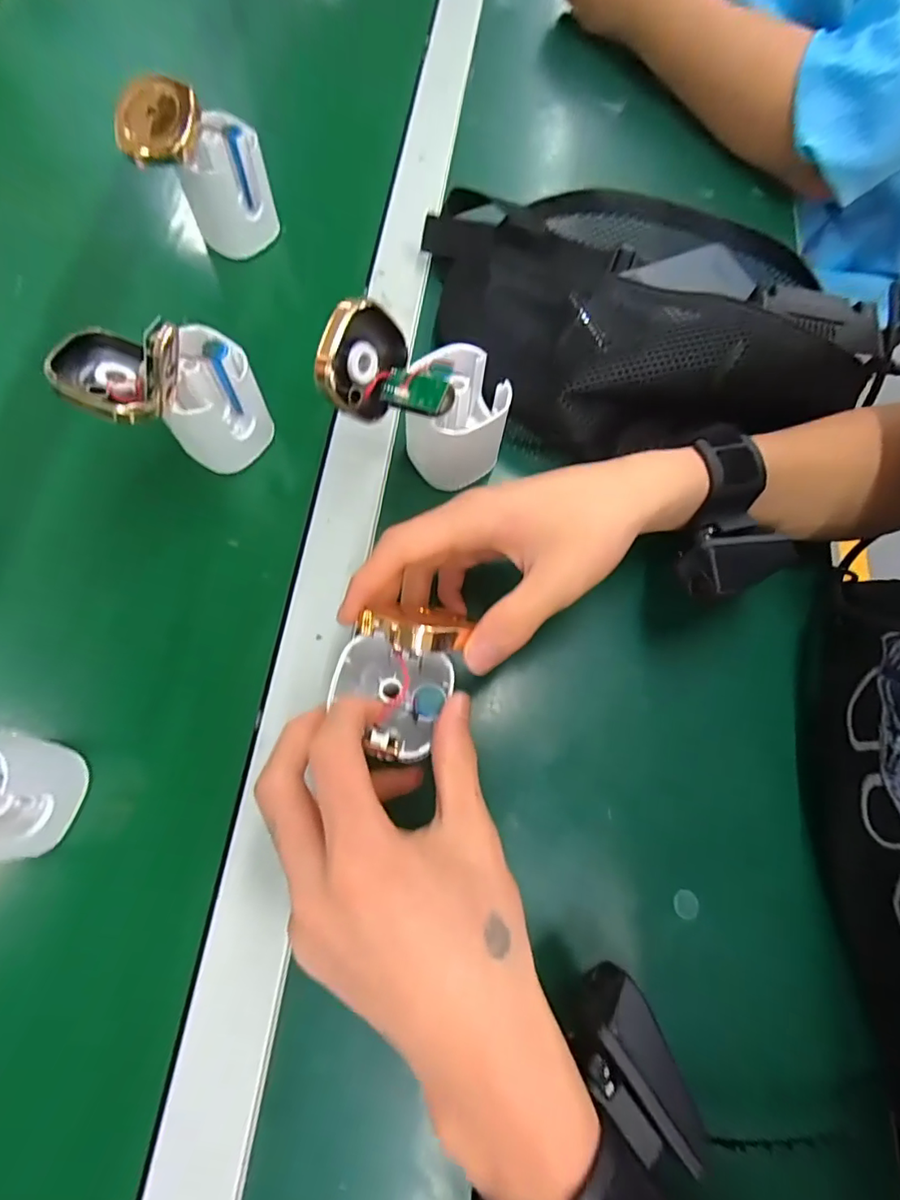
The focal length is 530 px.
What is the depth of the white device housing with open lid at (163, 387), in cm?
30.7
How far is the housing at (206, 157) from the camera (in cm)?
38.1
